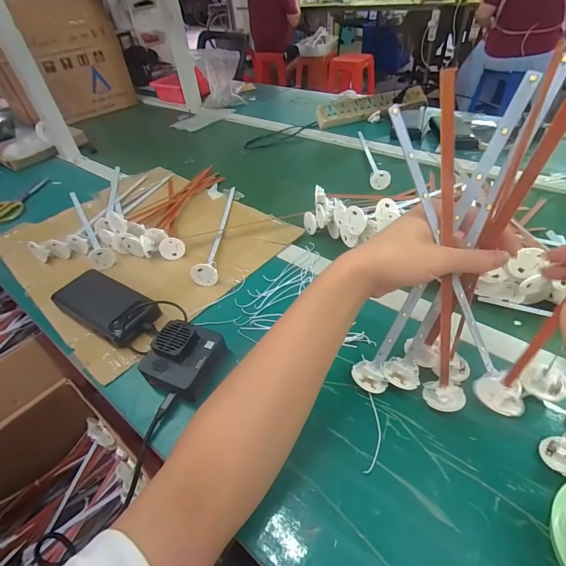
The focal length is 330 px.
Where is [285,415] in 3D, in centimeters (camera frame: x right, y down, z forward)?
(0.2, 10.7, 26.9)

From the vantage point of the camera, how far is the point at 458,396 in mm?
332

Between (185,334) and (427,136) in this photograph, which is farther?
(427,136)

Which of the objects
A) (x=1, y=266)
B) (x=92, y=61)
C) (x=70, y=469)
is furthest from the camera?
(x=92, y=61)

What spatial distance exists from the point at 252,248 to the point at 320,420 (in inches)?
11.87

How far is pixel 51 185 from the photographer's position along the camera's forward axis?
86.9 centimetres

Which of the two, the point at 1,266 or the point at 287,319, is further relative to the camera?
the point at 1,266

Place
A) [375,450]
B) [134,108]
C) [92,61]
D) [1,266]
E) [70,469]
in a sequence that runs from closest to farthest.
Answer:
[375,450]
[1,266]
[70,469]
[92,61]
[134,108]

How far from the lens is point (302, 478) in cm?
31.2

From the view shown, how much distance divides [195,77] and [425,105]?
2.550 ft

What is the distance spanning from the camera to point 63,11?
1.150m

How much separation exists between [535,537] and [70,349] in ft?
1.737

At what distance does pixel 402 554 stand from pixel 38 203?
38.21 inches

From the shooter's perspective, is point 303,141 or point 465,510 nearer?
point 465,510

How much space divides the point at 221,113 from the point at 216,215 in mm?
666

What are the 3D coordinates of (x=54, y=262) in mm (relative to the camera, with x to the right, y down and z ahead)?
(-409, -36, 599)

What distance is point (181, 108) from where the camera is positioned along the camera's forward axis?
1256 millimetres

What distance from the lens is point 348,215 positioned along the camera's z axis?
0.465m

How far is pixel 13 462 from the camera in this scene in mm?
905

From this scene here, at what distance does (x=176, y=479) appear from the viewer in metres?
0.243

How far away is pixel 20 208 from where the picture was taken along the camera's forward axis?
768 millimetres

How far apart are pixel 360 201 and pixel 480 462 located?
1.441ft

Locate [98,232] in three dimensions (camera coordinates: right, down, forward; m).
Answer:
(-0.333, -0.092, 0.603)
